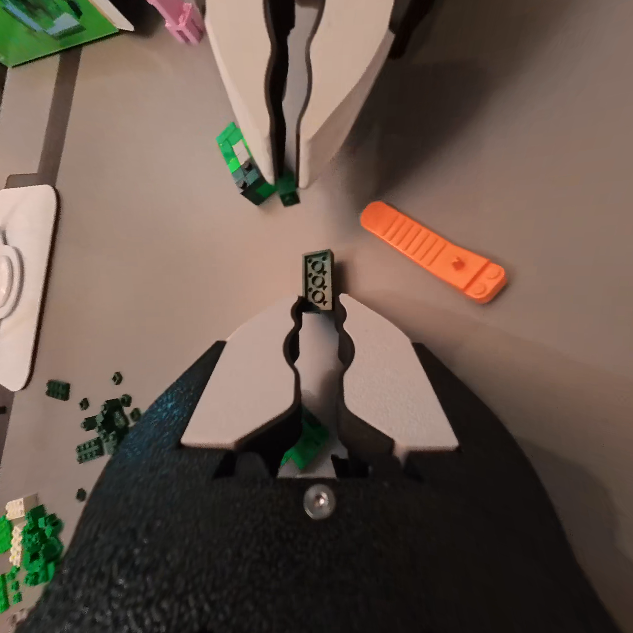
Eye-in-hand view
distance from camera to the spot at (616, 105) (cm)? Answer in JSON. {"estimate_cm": 11}
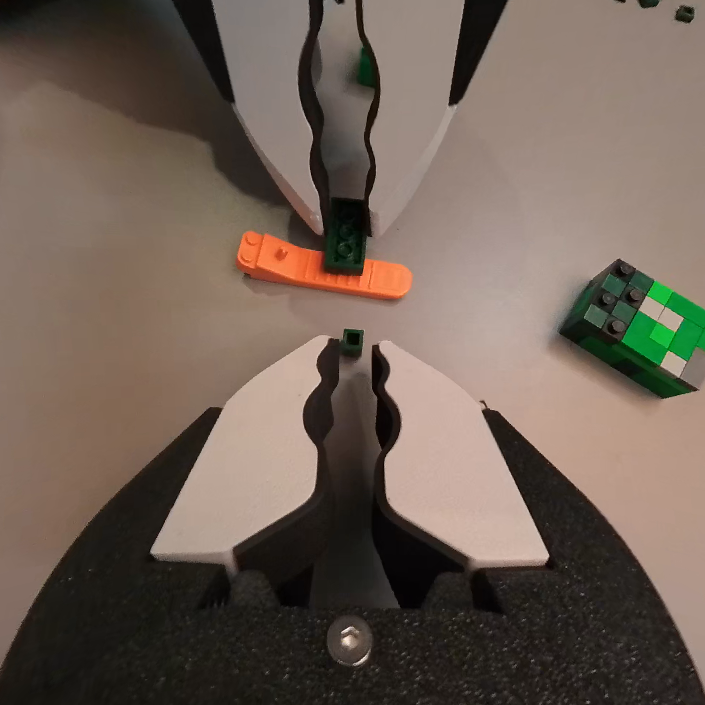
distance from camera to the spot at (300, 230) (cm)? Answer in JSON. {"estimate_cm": 18}
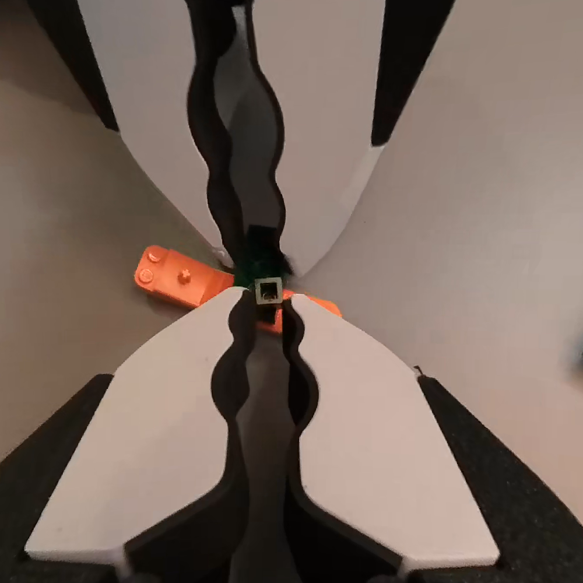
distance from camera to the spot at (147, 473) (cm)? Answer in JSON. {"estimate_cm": 7}
